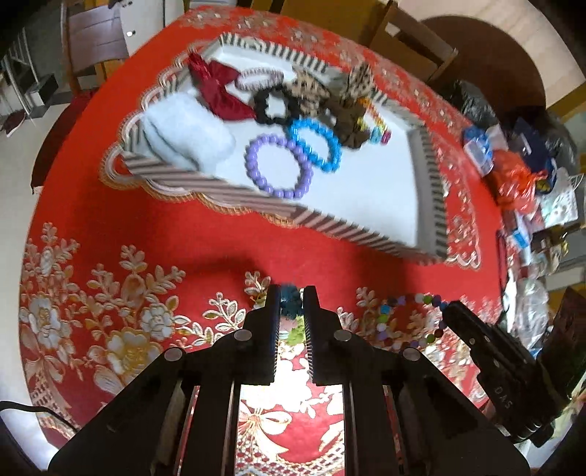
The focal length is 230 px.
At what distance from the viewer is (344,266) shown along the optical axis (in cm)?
20.1

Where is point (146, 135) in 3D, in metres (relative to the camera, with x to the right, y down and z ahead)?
(-0.115, -0.083, 0.140)

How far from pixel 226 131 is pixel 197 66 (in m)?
0.096

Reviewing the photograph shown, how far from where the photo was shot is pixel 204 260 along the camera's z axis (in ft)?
0.531

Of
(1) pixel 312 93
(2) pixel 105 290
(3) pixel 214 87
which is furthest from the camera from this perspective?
(1) pixel 312 93

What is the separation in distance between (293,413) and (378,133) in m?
0.319

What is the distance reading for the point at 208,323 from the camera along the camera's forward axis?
0.151 meters

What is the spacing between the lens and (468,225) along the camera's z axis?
0.314 metres

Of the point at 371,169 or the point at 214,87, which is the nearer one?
the point at 214,87

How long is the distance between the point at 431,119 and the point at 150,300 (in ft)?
1.877

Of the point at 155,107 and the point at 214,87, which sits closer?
the point at 155,107

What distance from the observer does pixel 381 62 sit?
0.391 meters

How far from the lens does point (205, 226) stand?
16.9 cm

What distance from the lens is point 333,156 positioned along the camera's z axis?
222 mm

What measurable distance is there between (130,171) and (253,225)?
0.391 ft

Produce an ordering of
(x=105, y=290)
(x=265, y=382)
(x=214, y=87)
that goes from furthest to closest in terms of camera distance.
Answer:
(x=214, y=87)
(x=105, y=290)
(x=265, y=382)

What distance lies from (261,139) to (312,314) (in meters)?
0.169

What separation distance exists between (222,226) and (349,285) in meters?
0.122

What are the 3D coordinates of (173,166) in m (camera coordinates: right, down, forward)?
(-0.080, -0.050, 0.133)

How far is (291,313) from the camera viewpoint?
12.1cm

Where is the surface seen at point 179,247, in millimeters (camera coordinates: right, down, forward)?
(-84, 6, 158)

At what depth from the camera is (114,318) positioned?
0.125m
